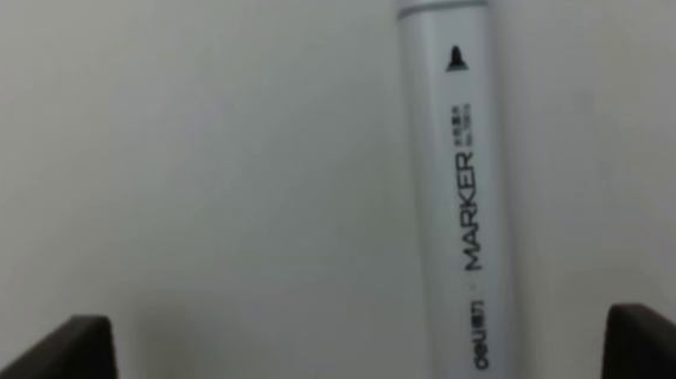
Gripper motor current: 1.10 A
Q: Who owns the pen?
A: Can't tell from the photo
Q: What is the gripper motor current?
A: The gripper motor current is 1.10 A.
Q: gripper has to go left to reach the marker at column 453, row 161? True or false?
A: False
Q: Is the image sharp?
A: No, the image is somewhat blurry, especially at the dark shapes near the bottom corners.
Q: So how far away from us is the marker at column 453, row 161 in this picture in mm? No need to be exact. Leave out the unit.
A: 132
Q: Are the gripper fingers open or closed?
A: Open, spread apart
